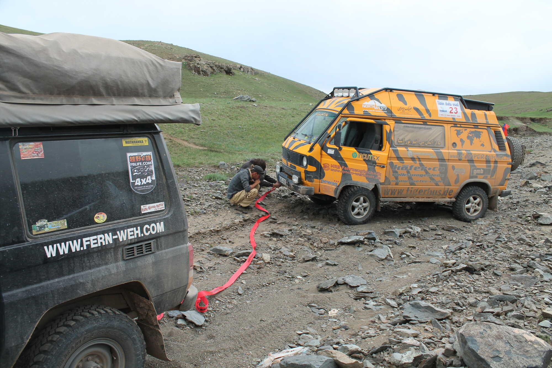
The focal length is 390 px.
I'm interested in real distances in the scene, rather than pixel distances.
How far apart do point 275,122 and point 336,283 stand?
20.4 meters

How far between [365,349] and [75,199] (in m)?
2.98

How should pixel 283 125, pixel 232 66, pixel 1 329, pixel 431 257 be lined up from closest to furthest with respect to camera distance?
pixel 1 329
pixel 431 257
pixel 283 125
pixel 232 66

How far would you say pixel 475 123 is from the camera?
8.73m

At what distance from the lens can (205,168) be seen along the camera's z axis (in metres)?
12.5

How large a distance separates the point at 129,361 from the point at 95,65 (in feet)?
7.54

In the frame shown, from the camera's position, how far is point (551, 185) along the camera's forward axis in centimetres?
1147

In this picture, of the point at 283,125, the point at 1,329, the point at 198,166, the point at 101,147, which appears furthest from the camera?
the point at 283,125

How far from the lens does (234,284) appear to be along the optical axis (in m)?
5.63

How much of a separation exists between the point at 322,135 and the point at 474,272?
373cm

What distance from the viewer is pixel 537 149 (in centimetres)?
1986

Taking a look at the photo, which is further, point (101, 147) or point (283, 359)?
point (283, 359)

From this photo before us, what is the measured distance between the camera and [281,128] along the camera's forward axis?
24.3m

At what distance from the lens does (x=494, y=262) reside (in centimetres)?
622

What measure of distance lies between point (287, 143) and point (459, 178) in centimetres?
388

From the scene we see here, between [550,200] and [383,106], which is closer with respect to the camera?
[383,106]

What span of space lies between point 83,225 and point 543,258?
664 centimetres

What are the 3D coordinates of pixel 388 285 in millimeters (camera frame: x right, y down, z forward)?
(1623, 1469, 5695)

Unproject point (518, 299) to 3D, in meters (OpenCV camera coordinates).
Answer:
(2.90, 1.39, 4.71)

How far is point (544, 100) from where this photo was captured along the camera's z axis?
211 feet

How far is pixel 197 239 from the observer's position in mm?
7184

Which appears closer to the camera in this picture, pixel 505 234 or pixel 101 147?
pixel 101 147

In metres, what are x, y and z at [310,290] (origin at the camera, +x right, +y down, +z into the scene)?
(0.48, 1.50, 5.55)
